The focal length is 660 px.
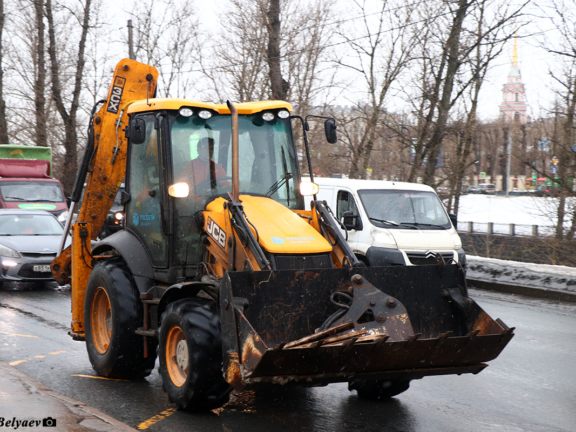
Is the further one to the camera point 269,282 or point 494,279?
point 494,279

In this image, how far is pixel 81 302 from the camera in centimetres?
752

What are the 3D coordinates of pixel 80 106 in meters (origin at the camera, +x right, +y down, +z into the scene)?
(-10.64, -5.62, 33.55)

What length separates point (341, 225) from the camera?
12.1 m

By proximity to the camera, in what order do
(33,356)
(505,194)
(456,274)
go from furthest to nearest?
1. (505,194)
2. (33,356)
3. (456,274)

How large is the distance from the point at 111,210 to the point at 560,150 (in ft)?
38.7

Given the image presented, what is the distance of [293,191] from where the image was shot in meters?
6.69

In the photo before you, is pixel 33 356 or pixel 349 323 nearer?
pixel 349 323

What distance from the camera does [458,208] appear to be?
21058mm

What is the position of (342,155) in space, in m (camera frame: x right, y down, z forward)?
(2.05, -2.26, 24.82)

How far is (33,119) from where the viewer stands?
3637cm

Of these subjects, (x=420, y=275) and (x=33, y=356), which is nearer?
(x=420, y=275)

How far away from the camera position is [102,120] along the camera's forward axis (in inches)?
300

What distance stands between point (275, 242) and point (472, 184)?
17.5m

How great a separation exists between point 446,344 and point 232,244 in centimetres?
193

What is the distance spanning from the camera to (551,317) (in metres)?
11.1

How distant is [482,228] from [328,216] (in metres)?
20.1

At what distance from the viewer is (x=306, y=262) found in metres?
5.69

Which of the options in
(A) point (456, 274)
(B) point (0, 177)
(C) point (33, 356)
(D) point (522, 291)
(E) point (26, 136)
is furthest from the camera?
(E) point (26, 136)

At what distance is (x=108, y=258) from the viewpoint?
7394 millimetres

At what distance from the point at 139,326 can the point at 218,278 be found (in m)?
1.22

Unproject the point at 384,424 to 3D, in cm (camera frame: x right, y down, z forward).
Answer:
(81, 175, 555)

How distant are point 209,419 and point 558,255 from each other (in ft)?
43.0
